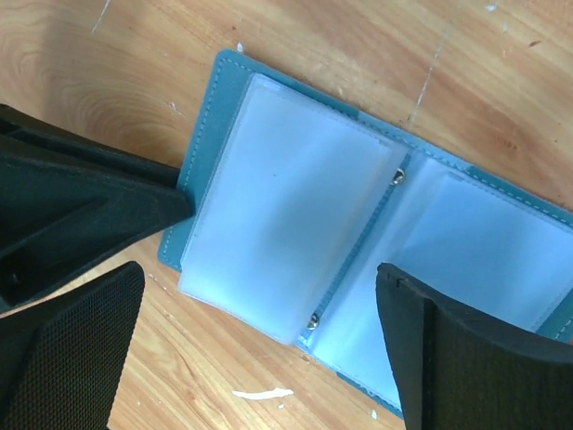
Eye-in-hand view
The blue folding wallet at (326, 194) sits 4 cm from the gripper's fingertips.
